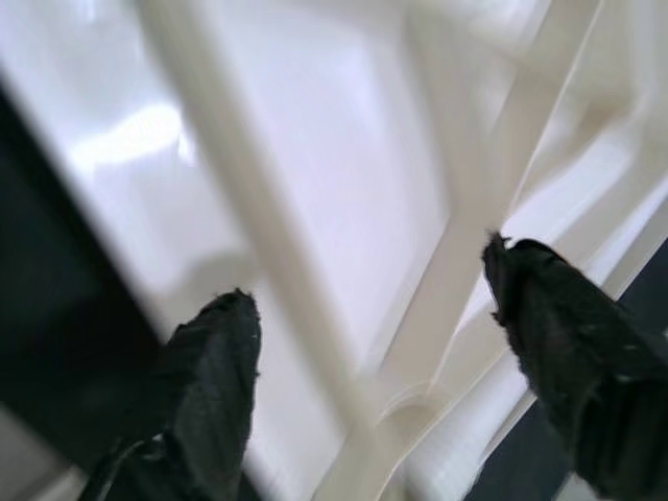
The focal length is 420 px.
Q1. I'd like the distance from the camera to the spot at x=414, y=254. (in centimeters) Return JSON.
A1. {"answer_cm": 18.0}

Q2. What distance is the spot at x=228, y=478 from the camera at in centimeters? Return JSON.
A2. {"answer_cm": 7.3}

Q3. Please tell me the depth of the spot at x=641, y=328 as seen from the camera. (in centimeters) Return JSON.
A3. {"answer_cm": 6.5}

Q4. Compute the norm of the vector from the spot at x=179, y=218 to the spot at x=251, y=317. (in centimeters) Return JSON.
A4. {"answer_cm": 4.0}

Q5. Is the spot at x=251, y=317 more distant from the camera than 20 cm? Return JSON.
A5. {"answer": false}

